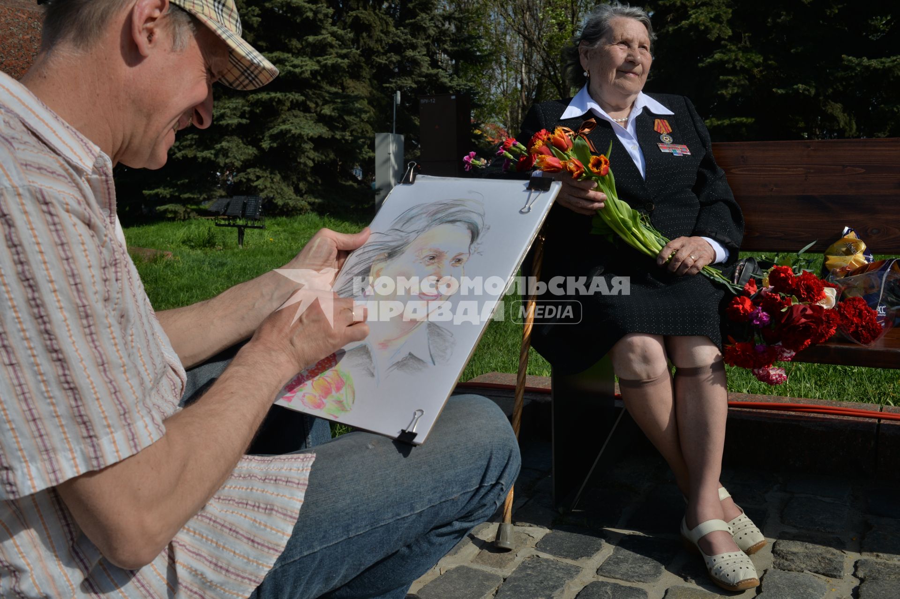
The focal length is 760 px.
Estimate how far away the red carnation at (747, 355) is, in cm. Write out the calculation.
Endpoints: (723, 355), (776, 355)
True span ≈ 17.4 cm
Apparent span = 776 − 723 = 53 px
Depth = focal length × true span / apparent span = 760 × 17.4 / 53 = 249.5 cm
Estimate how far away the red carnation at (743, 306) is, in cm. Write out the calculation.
Endpoints: (748, 297), (732, 320)
True span ≈ 9.5 cm
Apparent span = √((748 − 732)² + (320 − 297)²) = 28 px
Depth = focal length × true span / apparent span = 760 × 9.5 / 28 = 257.9 cm
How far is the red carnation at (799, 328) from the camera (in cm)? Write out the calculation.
Endpoints: (796, 304), (796, 352)
True span ≈ 15.7 cm
Apparent span = 352 − 304 = 48 px
Depth = focal length × true span / apparent span = 760 × 15.7 / 48 = 248.6 cm
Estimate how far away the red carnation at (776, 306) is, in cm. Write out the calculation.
Endpoints: (762, 295), (791, 305)
True span ≈ 9.8 cm
Apparent span = √((791 − 762)² + (305 − 295)²) = 31 px
Depth = focal length × true span / apparent span = 760 × 9.8 / 31 = 240.3 cm
